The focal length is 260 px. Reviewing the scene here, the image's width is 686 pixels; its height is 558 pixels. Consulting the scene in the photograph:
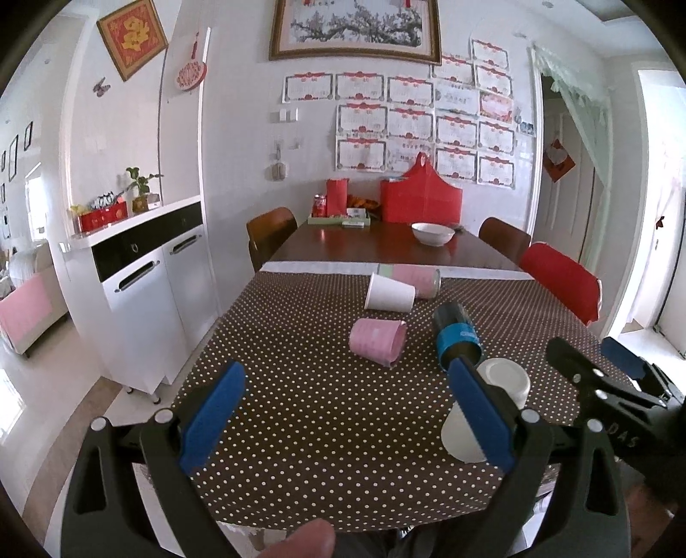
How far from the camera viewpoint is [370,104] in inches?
47.40

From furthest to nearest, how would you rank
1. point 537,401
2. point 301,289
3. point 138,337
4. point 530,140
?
point 530,140
point 138,337
point 301,289
point 537,401

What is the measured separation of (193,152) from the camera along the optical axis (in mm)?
1291

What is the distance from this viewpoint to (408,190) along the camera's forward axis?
1.219m

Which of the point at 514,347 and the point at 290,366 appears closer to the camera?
the point at 290,366

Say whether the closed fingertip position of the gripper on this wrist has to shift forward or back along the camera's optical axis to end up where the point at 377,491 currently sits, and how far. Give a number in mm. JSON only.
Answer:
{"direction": "forward", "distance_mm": 75}

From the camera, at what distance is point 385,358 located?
1.168 feet

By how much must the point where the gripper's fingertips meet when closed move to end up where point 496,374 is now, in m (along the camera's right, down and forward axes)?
(0.148, 0.051, 0.086)

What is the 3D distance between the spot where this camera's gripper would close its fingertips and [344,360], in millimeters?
276

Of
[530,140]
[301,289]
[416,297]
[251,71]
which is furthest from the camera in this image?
[530,140]

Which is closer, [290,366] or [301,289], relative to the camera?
[290,366]

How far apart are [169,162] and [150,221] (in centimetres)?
63.9

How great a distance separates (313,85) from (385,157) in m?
0.598

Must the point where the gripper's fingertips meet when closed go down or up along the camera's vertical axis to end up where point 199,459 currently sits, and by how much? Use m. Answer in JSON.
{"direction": "down", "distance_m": 0.021}

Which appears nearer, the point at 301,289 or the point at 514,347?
the point at 514,347

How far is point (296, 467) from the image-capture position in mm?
230

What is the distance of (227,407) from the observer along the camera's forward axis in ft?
0.294

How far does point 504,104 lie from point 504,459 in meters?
1.846

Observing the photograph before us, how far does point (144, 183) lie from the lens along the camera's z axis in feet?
3.448

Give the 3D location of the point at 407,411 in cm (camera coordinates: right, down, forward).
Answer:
(7.9, 15.9, 30.5)

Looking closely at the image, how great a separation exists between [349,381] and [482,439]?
29.9 cm

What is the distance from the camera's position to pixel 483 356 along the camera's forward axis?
15.57 inches

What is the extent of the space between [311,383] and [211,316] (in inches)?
62.30

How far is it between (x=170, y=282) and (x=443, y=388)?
138.6 cm

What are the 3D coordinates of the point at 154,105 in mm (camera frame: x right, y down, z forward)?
(-1254, -1193, 1074)

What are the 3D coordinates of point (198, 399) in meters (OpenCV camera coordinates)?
(-0.051, 0.039, 0.076)

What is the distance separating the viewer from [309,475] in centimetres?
22.1
